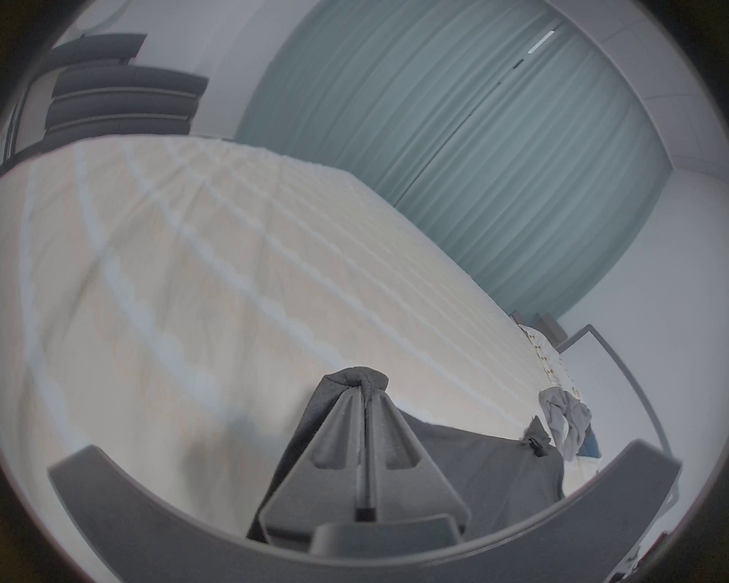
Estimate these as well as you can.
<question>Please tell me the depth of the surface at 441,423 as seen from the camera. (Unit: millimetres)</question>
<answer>approx. 160 millimetres</answer>
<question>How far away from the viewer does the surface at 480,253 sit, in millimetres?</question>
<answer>approx. 1232 millimetres</answer>
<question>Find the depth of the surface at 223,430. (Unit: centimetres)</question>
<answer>approx. 7.3 centimetres</answer>
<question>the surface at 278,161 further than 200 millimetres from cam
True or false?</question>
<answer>true</answer>
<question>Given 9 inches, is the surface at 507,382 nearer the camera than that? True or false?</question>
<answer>false</answer>
